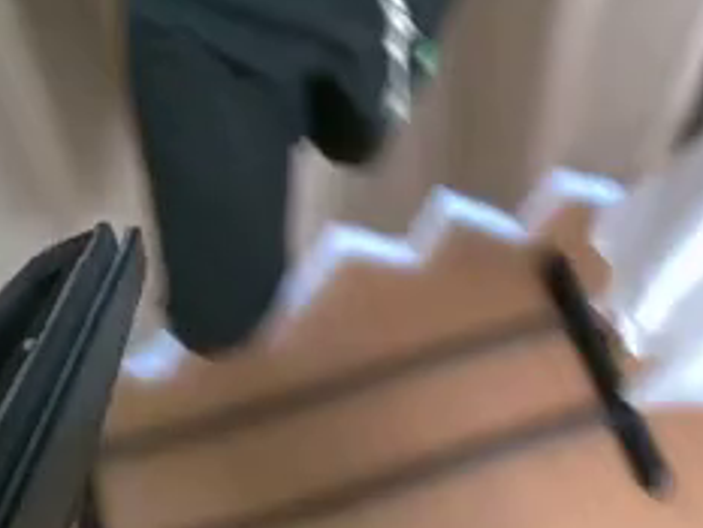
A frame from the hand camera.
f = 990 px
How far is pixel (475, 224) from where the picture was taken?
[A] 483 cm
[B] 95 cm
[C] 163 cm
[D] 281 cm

C

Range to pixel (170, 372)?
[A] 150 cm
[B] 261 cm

A

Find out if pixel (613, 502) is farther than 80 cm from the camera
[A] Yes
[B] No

A

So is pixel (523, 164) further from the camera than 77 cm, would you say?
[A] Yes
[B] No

A

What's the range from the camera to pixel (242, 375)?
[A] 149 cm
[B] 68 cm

A

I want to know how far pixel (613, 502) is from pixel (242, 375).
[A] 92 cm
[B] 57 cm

B

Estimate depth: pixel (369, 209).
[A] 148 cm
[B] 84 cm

A

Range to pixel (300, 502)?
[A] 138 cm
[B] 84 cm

A

